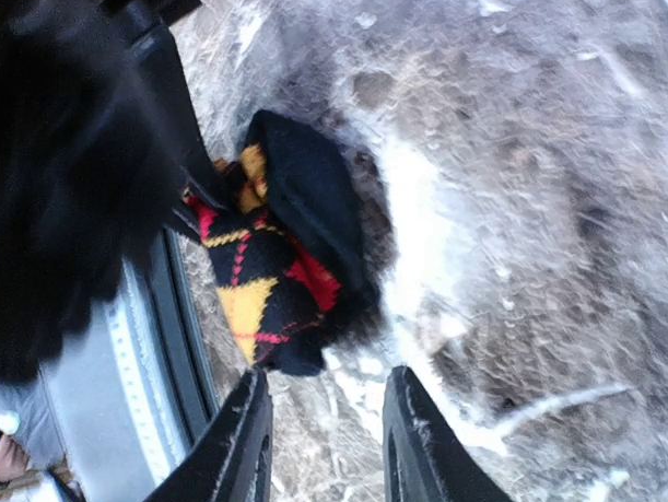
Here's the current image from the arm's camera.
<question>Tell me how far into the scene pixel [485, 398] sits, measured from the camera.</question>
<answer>Around 4.1 in.</answer>
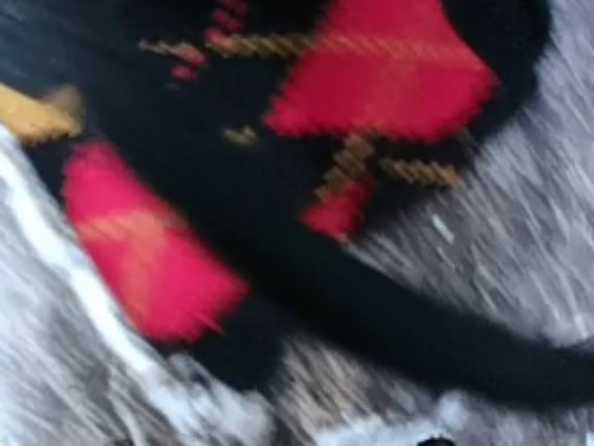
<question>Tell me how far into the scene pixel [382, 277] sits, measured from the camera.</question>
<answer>Around 5.9 in.</answer>
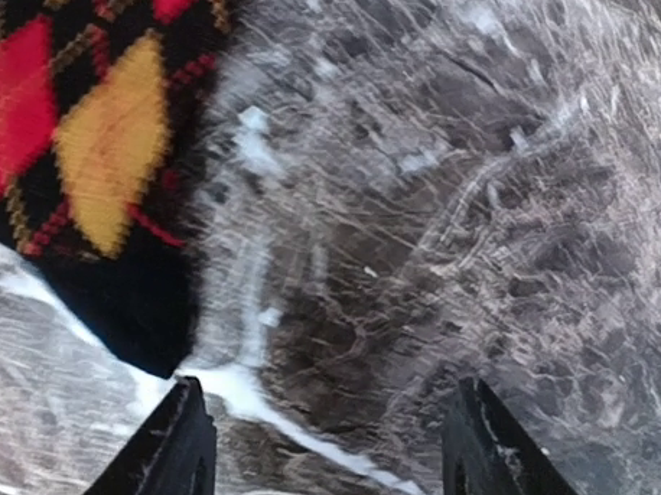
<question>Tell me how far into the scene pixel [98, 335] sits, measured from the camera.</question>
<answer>Around 4.9 in.</answer>
